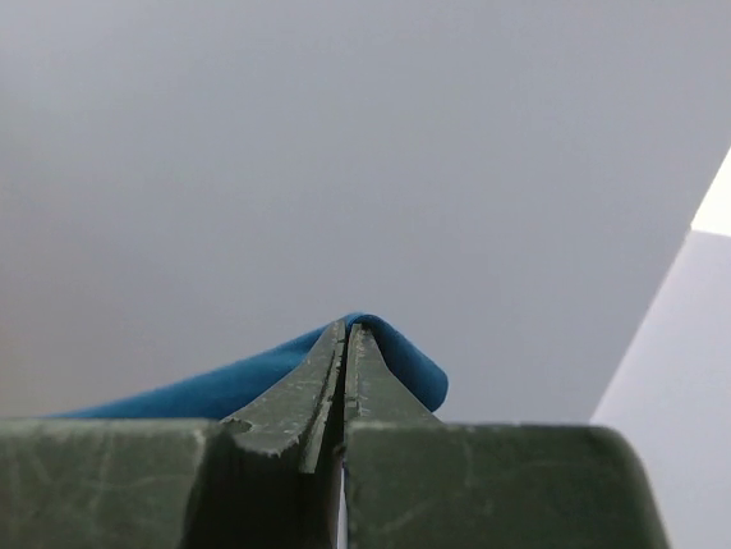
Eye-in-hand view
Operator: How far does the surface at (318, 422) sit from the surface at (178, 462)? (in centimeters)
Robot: ~5.0 centimeters
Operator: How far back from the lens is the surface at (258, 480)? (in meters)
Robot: ~0.045 meters
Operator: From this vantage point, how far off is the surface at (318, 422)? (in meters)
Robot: ~0.080 meters
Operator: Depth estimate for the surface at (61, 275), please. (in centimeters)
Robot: ~77.2 centimeters
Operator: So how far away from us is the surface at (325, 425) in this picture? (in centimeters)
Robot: ~7.6 centimeters
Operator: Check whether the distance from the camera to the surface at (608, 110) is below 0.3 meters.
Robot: No
